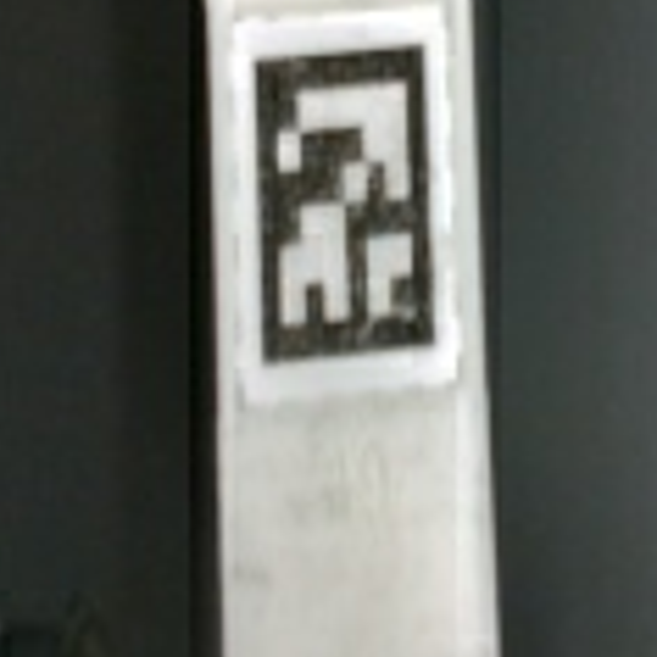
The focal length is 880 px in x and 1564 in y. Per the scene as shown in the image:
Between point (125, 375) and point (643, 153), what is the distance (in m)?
0.079

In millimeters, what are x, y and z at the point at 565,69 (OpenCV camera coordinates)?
(36, -22, 129)

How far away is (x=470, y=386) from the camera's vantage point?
10.1 centimetres

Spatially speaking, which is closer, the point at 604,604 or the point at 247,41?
the point at 247,41

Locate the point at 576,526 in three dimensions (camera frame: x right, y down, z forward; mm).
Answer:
(37, 16, 128)

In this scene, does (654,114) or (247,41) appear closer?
(247,41)

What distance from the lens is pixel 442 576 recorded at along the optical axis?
10.0cm

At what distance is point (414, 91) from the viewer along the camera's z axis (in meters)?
0.101

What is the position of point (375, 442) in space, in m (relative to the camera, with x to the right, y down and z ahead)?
(0.005, 0.007, 0.101)

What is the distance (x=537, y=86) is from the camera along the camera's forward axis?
0.424ft

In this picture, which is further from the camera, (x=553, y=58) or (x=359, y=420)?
(x=553, y=58)

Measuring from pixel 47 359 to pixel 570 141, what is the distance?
0.078 meters

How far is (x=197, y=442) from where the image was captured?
13.0 cm

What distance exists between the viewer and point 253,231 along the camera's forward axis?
0.101m

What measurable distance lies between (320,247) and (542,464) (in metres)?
0.046

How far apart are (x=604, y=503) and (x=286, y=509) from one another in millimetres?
53

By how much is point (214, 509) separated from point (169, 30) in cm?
4.0

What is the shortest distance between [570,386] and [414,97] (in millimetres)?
43

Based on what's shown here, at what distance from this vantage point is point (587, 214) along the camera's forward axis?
12.9cm

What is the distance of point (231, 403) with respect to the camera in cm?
10.2

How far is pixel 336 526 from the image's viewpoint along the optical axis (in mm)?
101
